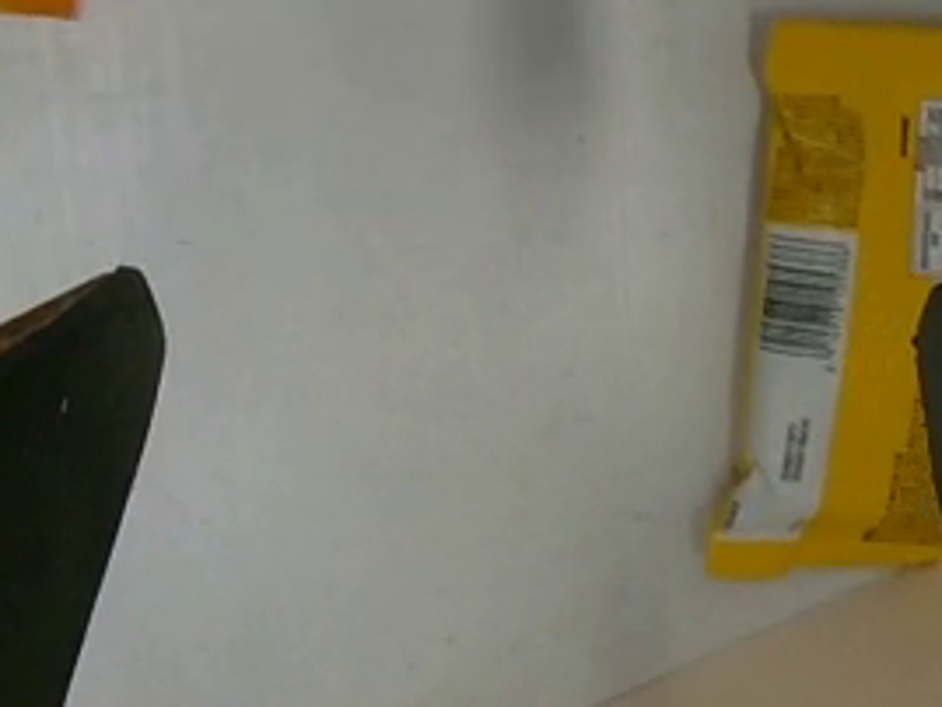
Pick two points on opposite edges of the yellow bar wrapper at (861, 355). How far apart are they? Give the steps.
Actual size ~ 13.7 cm
Opposite edges: (837, 563), (899, 28)
Apparent size = sqrt((899 - 837)**2 + (563 - 28)**2) = 539 px
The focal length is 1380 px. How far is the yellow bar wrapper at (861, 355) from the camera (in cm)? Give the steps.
Distance from the camera = focal length * actual size / apparent size = 1380 * 13.7 / 539 = 35.1 cm
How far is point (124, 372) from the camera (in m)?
0.138
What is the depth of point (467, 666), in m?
0.355
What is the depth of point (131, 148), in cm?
31.8
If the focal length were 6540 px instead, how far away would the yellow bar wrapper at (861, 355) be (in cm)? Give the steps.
Distance from the camera = focal length * actual size / apparent size = 6540 * 13.7 / 539 = 166.2 cm
